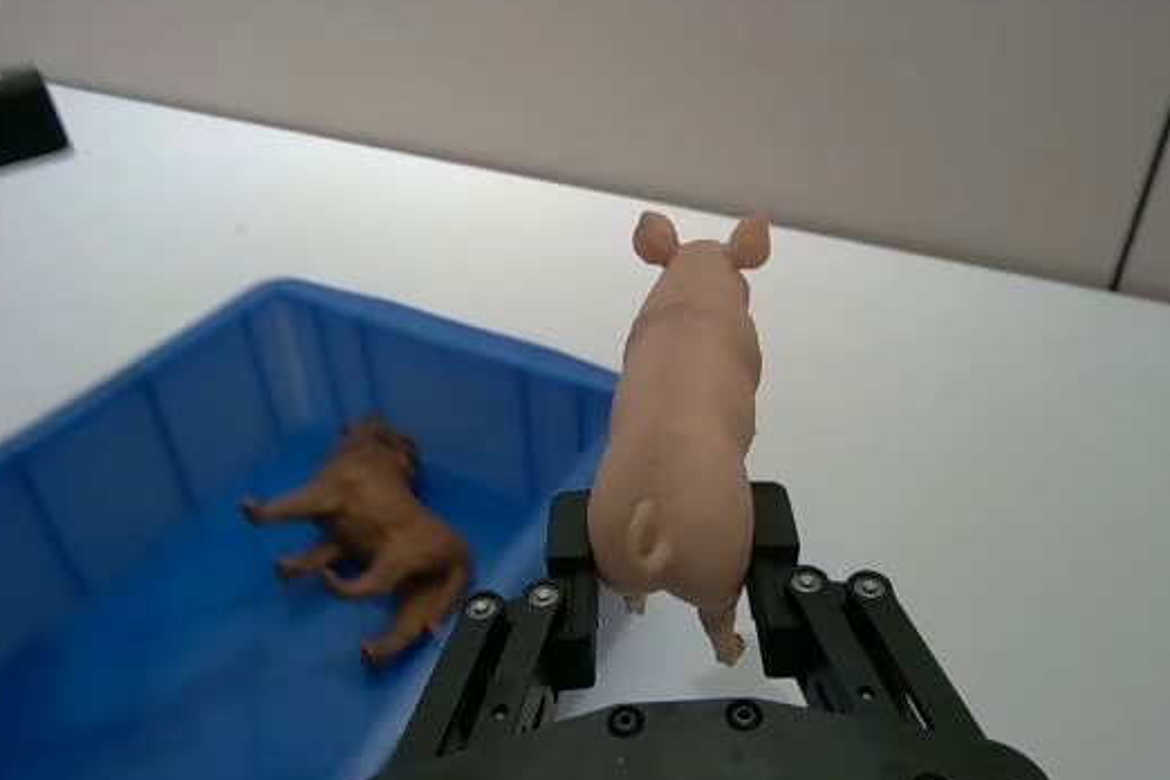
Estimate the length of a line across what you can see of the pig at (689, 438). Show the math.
True size ≈ 2.5 cm
Opposite edges: (611, 433), (752, 442)
Size in the image = √((752 − 611)² + (442 − 433)²) = 141 px
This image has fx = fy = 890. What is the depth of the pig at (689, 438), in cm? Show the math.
Depth = focal length × true size / size in the image = 890 × 2.5 / 141 = 15.8 cm
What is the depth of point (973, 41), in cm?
46.8
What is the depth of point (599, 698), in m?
0.283
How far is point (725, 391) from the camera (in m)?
0.157
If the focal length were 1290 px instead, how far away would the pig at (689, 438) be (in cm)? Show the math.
Depth = focal length × true size / size in the image = 1290 × 2.5 / 141 = 22.9 cm
